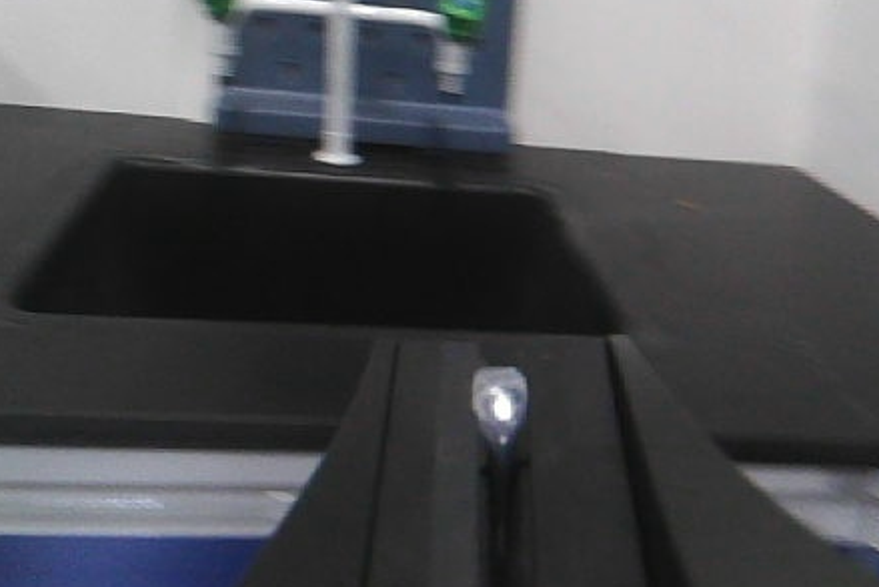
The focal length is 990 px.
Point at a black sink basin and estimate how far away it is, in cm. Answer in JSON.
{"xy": [173, 239], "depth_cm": 114.3}
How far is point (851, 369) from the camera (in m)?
0.82
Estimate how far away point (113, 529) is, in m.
0.66
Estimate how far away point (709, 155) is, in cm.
146.9
